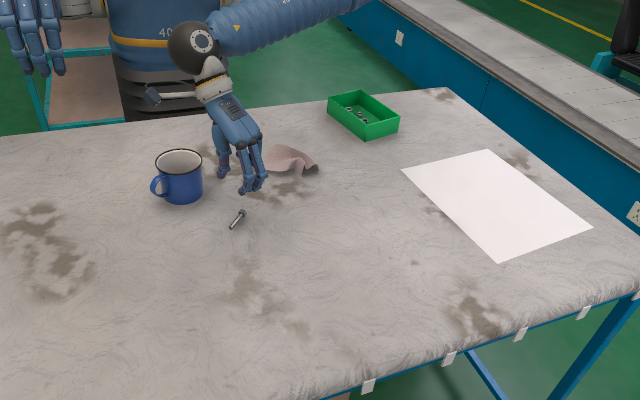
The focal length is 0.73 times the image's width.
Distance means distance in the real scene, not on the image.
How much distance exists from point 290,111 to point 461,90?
78.42 inches

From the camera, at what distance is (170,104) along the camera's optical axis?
134.4 cm

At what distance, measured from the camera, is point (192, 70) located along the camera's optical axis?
77.1cm

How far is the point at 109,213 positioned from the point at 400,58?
9.926 feet

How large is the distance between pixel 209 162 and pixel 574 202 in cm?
81.3

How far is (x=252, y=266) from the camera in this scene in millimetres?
817

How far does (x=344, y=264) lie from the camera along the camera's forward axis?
32.98 inches

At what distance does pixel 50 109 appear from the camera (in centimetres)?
262.3

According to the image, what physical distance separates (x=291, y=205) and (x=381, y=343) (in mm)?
351

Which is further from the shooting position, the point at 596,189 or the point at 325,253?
the point at 596,189

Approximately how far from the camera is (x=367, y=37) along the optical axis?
394.7 cm

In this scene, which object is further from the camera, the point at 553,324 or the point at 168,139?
the point at 553,324

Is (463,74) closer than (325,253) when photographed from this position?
No

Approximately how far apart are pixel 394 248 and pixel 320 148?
358 millimetres

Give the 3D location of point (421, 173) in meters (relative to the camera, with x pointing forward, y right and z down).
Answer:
(1.080, 0.233, -0.061)

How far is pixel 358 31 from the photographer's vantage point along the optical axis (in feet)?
13.375

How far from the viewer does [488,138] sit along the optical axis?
123.2 centimetres

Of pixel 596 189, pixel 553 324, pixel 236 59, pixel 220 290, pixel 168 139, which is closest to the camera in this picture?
pixel 220 290

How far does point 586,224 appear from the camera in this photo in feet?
3.217

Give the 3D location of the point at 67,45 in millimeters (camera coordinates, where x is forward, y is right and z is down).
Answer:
(2341, -1256, -769)

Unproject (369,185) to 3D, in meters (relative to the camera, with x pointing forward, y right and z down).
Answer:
(1.029, 0.108, -0.032)

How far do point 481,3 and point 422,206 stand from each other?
5.200 metres

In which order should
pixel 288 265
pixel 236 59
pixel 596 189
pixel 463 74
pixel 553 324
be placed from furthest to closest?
1. pixel 236 59
2. pixel 463 74
3. pixel 596 189
4. pixel 553 324
5. pixel 288 265
